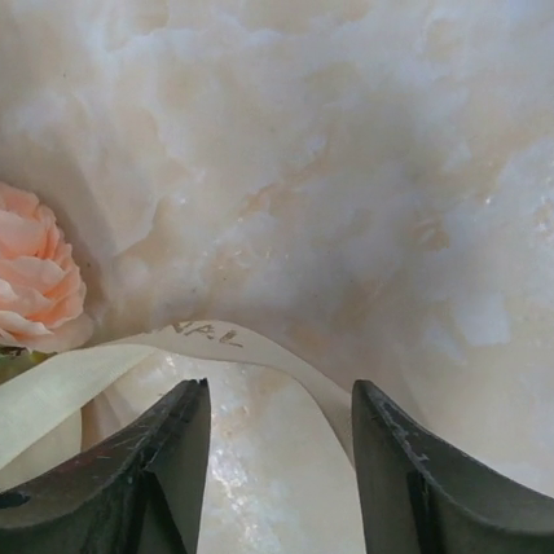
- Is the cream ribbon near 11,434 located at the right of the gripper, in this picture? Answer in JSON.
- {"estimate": false}
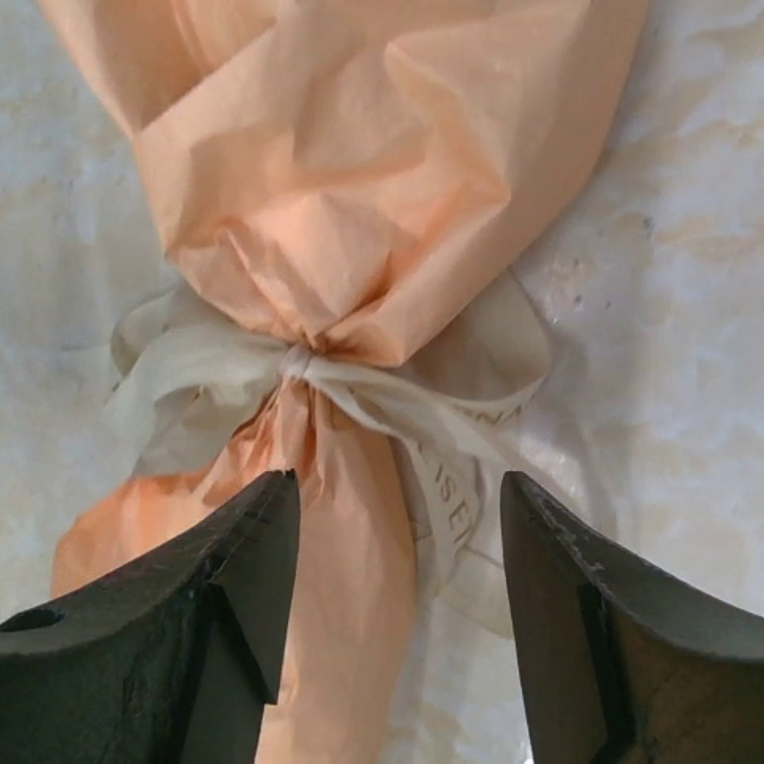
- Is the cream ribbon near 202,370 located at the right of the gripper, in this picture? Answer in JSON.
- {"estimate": false}
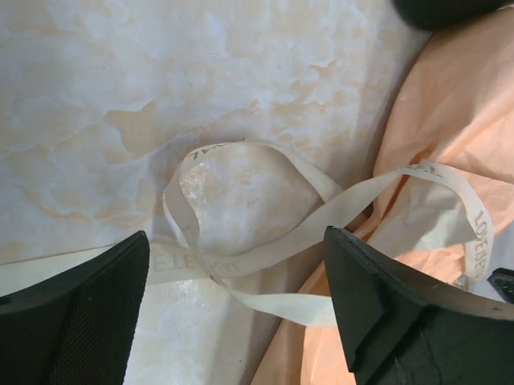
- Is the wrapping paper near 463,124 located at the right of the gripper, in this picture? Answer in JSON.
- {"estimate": true}
